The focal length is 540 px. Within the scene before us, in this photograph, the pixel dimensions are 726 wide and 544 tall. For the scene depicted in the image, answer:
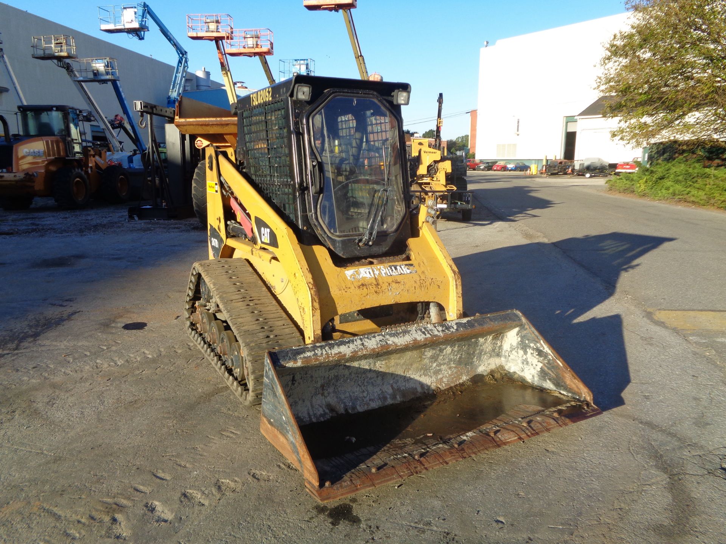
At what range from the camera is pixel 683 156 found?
21.5 metres

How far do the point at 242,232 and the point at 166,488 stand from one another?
99.2 inches

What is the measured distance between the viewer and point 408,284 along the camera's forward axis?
421 cm

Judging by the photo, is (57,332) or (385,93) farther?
(57,332)

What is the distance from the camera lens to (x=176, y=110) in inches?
213

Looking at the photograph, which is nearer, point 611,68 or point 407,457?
point 407,457

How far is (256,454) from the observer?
3.60m

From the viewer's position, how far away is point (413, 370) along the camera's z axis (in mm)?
4086

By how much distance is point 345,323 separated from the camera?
4285 mm

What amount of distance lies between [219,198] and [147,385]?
1.86m

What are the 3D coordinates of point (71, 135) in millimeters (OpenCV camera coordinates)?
(-8971, -4221, 16688)

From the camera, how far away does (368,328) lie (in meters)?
4.35

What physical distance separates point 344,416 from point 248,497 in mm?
901

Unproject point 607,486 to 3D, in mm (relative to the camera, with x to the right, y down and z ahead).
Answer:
(1475, 1291, 3266)

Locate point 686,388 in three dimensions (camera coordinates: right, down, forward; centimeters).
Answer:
(274, 98, 459)

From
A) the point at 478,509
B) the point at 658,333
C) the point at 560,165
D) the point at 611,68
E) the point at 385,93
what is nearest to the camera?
the point at 478,509

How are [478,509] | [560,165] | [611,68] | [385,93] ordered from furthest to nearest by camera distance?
1. [560,165]
2. [611,68]
3. [385,93]
4. [478,509]

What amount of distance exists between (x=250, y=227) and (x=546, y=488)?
3.04 metres

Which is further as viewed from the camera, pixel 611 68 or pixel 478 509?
pixel 611 68

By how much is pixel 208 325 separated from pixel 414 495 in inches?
102

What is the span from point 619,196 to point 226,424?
23.2 metres

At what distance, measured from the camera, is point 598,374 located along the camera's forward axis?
4891mm

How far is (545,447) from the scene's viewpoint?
146 inches
